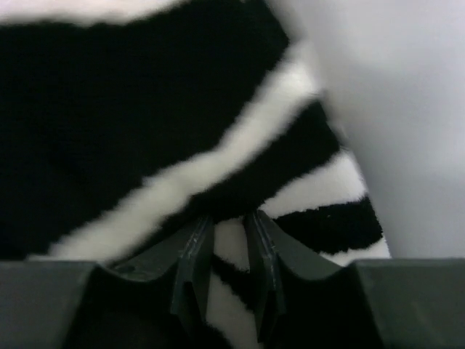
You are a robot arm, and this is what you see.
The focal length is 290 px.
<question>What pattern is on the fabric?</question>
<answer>black and white stripes</answer>
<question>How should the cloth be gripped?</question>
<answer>Pinch a fold of it gently between the fingers and lift slowly so it doesn't snag.</answer>
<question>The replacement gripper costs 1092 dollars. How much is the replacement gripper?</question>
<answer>The replacement gripper costs 1092 dollars.</answer>
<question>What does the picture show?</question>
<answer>A blurry close-up of black and white striped fabric on a pale grey surface, with dark gripper fingers at the bottom edge.</answer>
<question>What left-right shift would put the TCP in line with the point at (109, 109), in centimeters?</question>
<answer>left 5.0 cm</answer>
